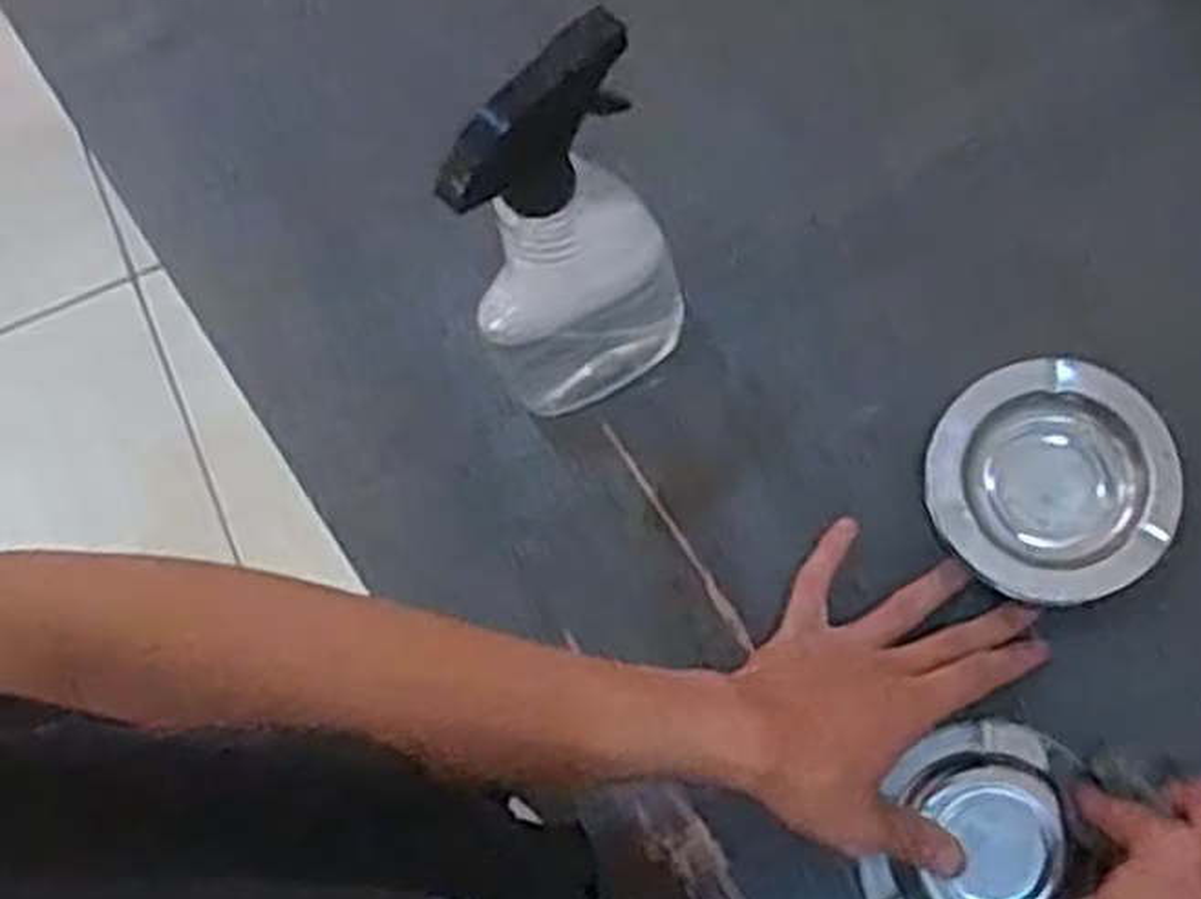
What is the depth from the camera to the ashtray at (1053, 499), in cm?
61.6
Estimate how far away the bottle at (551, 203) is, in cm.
54.8
